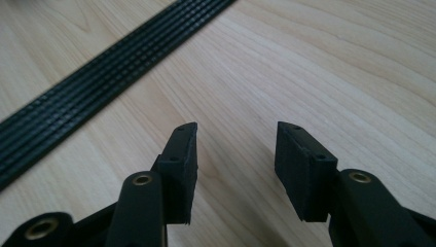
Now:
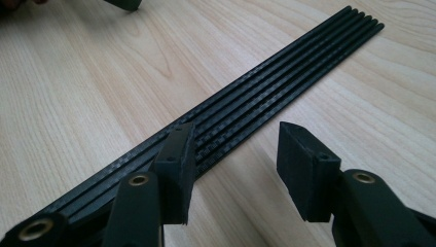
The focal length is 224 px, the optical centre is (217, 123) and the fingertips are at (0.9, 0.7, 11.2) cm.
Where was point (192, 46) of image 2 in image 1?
[108, 3]
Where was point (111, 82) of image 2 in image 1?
[35, 40]
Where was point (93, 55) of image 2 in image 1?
[18, 19]
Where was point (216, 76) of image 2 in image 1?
[126, 24]
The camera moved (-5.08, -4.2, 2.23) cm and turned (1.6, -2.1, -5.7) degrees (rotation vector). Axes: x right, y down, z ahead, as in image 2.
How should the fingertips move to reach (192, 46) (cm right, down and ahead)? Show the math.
Same point in image 1: (108, 3)
Lens distortion: small
Without the rotation = (108, 3) rotated by (-1.6, 2.1, 5.7) degrees = (131, 3)
Shift in x = 131 − 192 = -61 px
Pixels from centre = 131 − 217 = -86 px
Depth = (focal length × move right − pixels from centre × move ahead) / shift = (224 × (-5.08) − (-86) × 2.23) / (-61) = (-1137.92 − (-191.78)) / (-61) = -946.14 / (-61) = 15.5 cm
Right of the camera = (x − centre x) × depth / focal length = (192 − 217) × 15.5 / 224 = -1.7 cm
Down from the camera = (y − centre y) × depth / focal length = (46 − 123) × 15.5 / 224 = -5.3 cm
From the fingertips = (right, down, depth) − fingertips = (-1.7, -5.3, 15.5) − (0.9, 0.7, 11.2) = (-2.6, -6.0, 4.3) cm
Would closing now pinch that exact spot? no
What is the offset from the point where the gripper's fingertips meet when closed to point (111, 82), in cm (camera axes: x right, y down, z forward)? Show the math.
Same point in image 1: (35, 40)
Lens distortion: small
Without the rotation = (35, 40) rotated by (-1.6, 2.1, 5.7) degrees = (58, 33)
Shift in x = 58 − 111 = -53 px
Pixels from centre = 58 − 217 = -159 px
Depth = (focal length × move right − pixels from centre × move ahead) / shift = (224 × (-5.08) − (-159) × 2.23) / (-53) = (-1137.92 − (-354.57)) / (-53) = -783.35 / (-53) = 14.8 cm
Right of the camera = (x − centre x) × depth / focal length = (111 − 217) × 14.8 / 224 = -7.0 cm
Down from the camera = (y − centre y) × depth / focal length = (82 − 123) × 14.8 / 224 = -2.7 cm
From the fingertips = (right, down, depth) − fingertips = (-7.0, -2.7, 14.8) − (0.9, 0.7, 11.2) = (-7.9, -3.4, 3.6) cm
Would closing now pinch that exact spot? no
